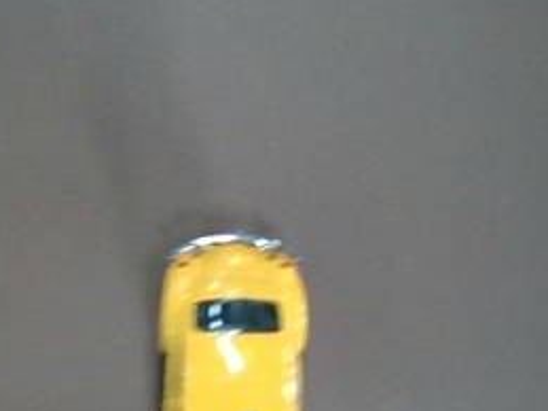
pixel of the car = (231, 401)
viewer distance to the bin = Not visible
